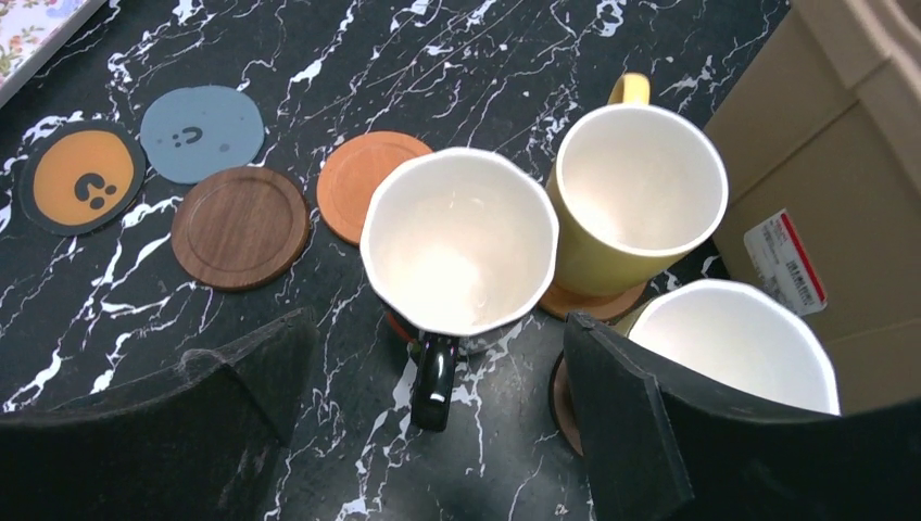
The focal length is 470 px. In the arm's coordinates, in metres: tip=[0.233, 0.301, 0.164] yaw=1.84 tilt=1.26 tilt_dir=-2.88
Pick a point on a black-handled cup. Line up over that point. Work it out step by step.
Black-handled cup: pixel (458, 240)
Spot straight below the gripper: (441, 349)
Gap right in the image: about 0.008 m
Gap up in the image: about 0.055 m
Image right, in the arm's axes = (cos(yaw), sin(yaw)) = (cos(1.84), sin(1.84)) = (-0.266, 0.964)
Image up, in the arm's axes = (-sin(yaw), cos(yaw)) = (-0.964, -0.266)
Move = gap right * image right + gap up * image up = 0.008 * (-0.266, 0.964) + 0.055 * (-0.964, -0.266) = (-0.055, -0.007) m
New position = tip + move = (0.233, 0.301) + (-0.055, -0.007) = (0.178, 0.294) m
Length of the move = sqrt((-0.055)^2 + (-0.007)^2) = 0.055 m
Lined up already (within 0.02 m)? 0.055 >= 0.02, so no
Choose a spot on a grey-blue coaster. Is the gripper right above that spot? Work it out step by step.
Grey-blue coaster: pixel (200, 132)
Spot straight below the gripper: (441, 349)
Gap right in the image: about -0.179 m
Gap up in the image: about 0.181 m
Image right, in the arm's axes = (cos(yaw), sin(yaw)) = (cos(1.84), sin(1.84)) = (-0.266, 0.964)
Image up, in the arm's axes = (-sin(yaw), cos(yaw)) = (-0.964, -0.266)
Move = gap right * image right + gap up * image up = -0.179 * (-0.266, 0.964) + 0.181 * (-0.964, -0.266) = (-0.127, -0.221) m
New position = tip + move = (0.233, 0.301) + (-0.127, -0.221) = (0.106, 0.080) m
Length of the move = sqrt((-0.127)^2 + (-0.221)^2) = 0.255 m
Lined up (within 0.02 m)? 0.255 >= 0.02, so no
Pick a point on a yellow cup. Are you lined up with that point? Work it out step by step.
Yellow cup: pixel (635, 195)
Spot straight below the gripper: (441, 349)
Gap right in the image: about 0.106 m
Gap up in the image: about 0.092 m
Image right, in the arm's axes = (cos(yaw), sin(yaw)) = (cos(1.84), sin(1.84)) = (-0.266, 0.964)
Image up, in the arm's axes = (-sin(yaw), cos(yaw)) = (-0.964, -0.266)
Move = gap right * image right + gap up * image up = 0.106 * (-0.266, 0.964) + 0.092 * (-0.964, -0.266) = (-0.117, 0.078) m
New position = tip + move = (0.233, 0.301) + (-0.117, 0.078) = (0.116, 0.379) m
Length of the move = sqrt((-0.117)^2 + 0.078^2) = 0.141 m
Lined up (within 0.02 m)? 0.141 >= 0.02, so no
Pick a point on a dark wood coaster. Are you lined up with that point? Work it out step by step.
Dark wood coaster: pixel (239, 227)
Spot straight below the gripper: (441, 349)
Gap right in the image: about -0.137 m
Gap up in the image: about 0.103 m
Image right, in the arm's axes = (cos(yaw), sin(yaw)) = (cos(1.84), sin(1.84)) = (-0.266, 0.964)
Image up, in the arm's axes = (-sin(yaw), cos(yaw)) = (-0.964, -0.266)
Move = gap right * image right + gap up * image up = -0.137 * (-0.266, 0.964) + 0.103 * (-0.964, -0.266) = (-0.063, -0.159) m
New position = tip + move = (0.233, 0.301) + (-0.063, -0.159) = (0.170, 0.142) m
Length of the move = sqrt((-0.063)^2 + (-0.159)^2) = 0.171 m
Lined up (within 0.02 m)? 0.171 >= 0.02, so no
